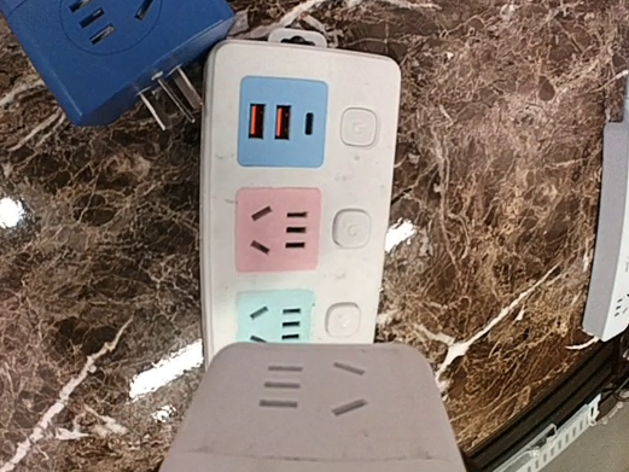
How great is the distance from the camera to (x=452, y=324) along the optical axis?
24.6 centimetres

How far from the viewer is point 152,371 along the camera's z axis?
0.633ft

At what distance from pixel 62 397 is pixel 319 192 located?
0.561 feet

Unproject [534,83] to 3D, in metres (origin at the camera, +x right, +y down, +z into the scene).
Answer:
(0.136, -0.094, 0.220)

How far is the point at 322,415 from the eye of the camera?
0.07 metres

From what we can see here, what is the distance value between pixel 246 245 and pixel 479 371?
20.1 cm

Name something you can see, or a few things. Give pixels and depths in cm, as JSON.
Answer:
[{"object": "power strip", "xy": [298, 234], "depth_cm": 16.6}, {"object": "white adapter cube", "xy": [310, 440], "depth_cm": 6.9}]

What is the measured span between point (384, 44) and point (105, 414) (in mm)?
241

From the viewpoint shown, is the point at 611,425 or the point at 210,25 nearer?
the point at 210,25

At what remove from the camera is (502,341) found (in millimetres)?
267

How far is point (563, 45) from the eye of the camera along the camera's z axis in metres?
0.22

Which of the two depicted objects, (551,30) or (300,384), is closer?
(300,384)

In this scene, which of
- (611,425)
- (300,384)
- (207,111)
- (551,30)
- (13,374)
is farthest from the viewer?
(611,425)

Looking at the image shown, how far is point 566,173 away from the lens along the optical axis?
247 millimetres

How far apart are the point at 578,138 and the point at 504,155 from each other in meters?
0.08

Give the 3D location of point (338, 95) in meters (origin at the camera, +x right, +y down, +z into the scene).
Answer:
(0.010, -0.055, 0.156)

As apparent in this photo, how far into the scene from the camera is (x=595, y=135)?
24.9 centimetres

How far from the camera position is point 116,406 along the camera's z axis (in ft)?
0.63
